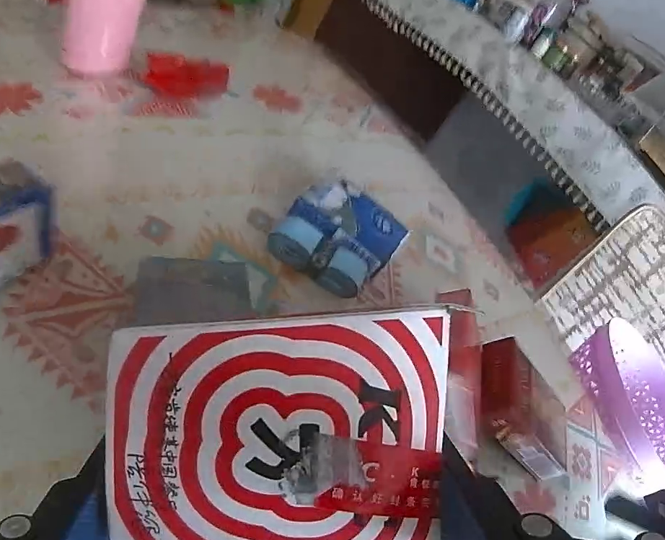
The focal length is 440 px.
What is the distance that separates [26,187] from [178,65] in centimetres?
22.7

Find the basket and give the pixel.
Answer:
(633, 408)

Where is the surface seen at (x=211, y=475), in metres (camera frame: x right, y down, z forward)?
(-0.026, 0.045, 0.088)

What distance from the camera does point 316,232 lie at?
0.28 meters

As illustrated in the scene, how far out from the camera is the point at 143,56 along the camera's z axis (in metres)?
0.38

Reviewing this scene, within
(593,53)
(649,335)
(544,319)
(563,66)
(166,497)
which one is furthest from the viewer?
(593,53)

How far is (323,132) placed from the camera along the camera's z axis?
0.41 m

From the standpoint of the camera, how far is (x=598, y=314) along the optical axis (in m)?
0.67

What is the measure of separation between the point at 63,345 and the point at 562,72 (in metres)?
1.30

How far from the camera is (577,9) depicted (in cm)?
118.5

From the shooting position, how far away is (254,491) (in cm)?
8.8

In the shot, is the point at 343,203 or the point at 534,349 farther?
the point at 534,349

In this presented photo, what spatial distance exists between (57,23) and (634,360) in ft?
2.67

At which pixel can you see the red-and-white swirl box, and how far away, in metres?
[280, 444], 0.092 metres

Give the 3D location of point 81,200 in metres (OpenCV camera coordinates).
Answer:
(-0.150, -0.046, 0.237)

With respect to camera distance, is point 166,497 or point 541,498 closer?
point 166,497

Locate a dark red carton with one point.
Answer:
(525,415)

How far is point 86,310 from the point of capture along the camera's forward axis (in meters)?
0.20

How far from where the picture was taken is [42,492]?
13.4 cm

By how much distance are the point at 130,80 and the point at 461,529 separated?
1.313 ft
